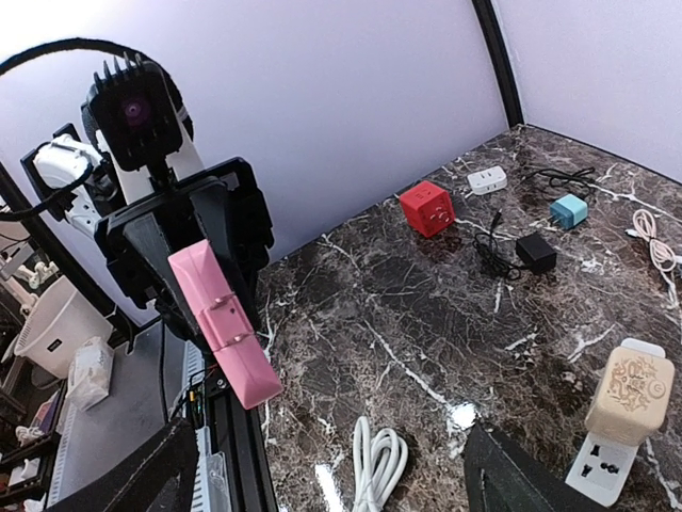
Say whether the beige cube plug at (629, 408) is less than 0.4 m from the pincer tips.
yes
